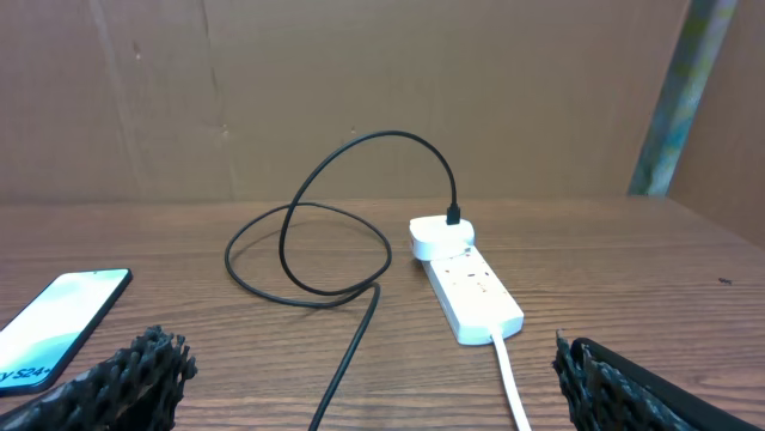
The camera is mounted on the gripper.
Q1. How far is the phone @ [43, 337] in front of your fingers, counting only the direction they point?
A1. Around 18.7 cm

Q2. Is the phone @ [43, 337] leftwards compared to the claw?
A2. Yes

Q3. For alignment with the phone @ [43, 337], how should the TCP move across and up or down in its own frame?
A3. Left: 29.5 cm and down: 16.6 cm

